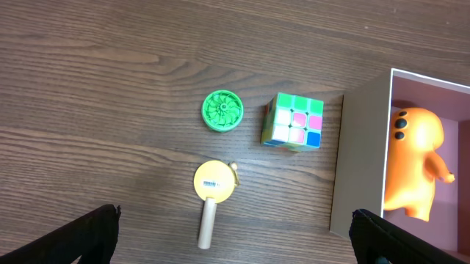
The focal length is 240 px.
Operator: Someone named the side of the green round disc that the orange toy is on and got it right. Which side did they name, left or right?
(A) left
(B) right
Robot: (B) right
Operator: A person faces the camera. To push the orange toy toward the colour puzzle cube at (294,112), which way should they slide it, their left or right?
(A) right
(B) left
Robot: (A) right
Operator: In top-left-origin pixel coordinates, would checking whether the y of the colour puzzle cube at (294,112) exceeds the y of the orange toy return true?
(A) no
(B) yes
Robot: (A) no
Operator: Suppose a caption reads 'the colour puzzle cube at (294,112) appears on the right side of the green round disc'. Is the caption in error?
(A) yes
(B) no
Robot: (B) no
